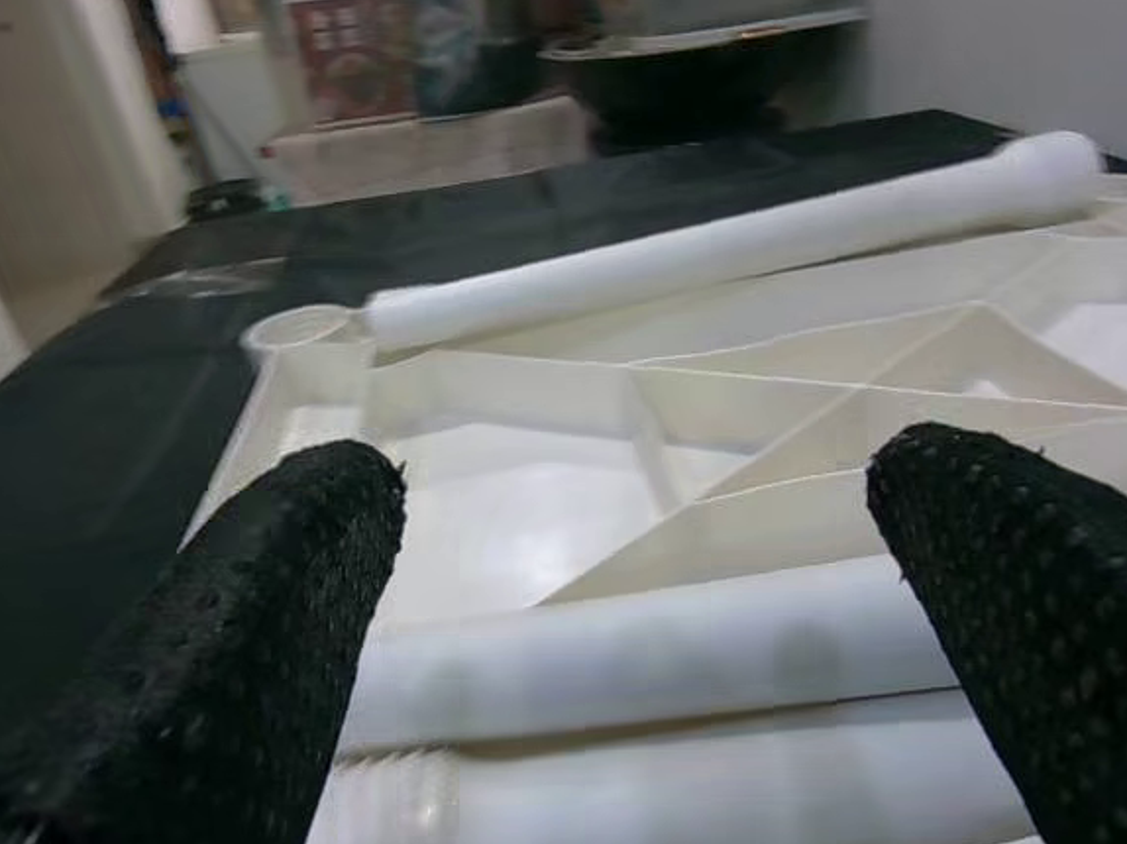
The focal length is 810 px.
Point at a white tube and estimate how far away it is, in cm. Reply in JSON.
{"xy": [1037, 181], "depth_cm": 41.6}
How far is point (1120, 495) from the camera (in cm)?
7.5
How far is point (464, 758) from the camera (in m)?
0.159
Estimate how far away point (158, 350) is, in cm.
50.4
